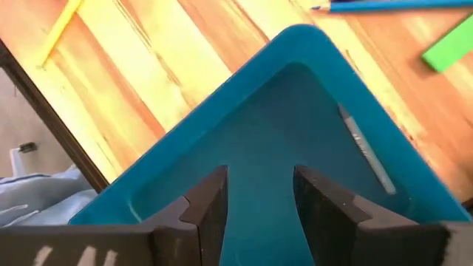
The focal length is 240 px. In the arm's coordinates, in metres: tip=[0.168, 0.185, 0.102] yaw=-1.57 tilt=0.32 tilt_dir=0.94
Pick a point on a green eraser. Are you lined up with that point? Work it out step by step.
Green eraser: pixel (454, 45)
Going straight down, the gripper lands at: (285, 133)
Offset right in the picture ~ 0.121 m
Offset up in the picture ~ 0.072 m
Picture right, in the arm's axes = (cos(yaw), sin(yaw)) = (cos(-1.57), sin(-1.57)) = (0.001, -1.000)
Picture up, in the arm's axes = (-sin(yaw), cos(yaw)) = (1.000, 0.001)
Move = offset right * picture right + offset up * picture up = 0.121 * (0.001, -1.000) + 0.072 * (1.000, 0.001) = (0.072, -0.121) m
Target = tip + move = (0.168, 0.185) + (0.072, -0.121) = (0.240, 0.064) m
Length of the move = sqrt(0.072**2 + (-0.121)**2) = 0.141 m
Lined up (within 0.02 m)? 0.141 >= 0.02, so no
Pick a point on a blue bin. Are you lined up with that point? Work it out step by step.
Blue bin: pixel (264, 126)
Going straight down, the gripper lands at: (285, 133)
Offset right in the picture ~ -0.019 m
Offset up in the picture ~ 0.006 m
Picture right, in the arm's axes = (cos(yaw), sin(yaw)) = (cos(-1.57), sin(-1.57)) = (0.001, -1.000)
Picture up, in the arm's axes = (-sin(yaw), cos(yaw)) = (1.000, 0.001)
Move = offset right * picture right + offset up * picture up = -0.019 * (0.001, -1.000) + 0.006 * (1.000, 0.001) = (0.006, 0.019) m
Target = tip + move = (0.168, 0.185) + (0.006, 0.019) = (0.174, 0.204) m
Length of the move = sqrt(0.006**2 + 0.019**2) = 0.01992 m
Lined up (within 0.02 m)? 0.01992 < 0.02, so yes
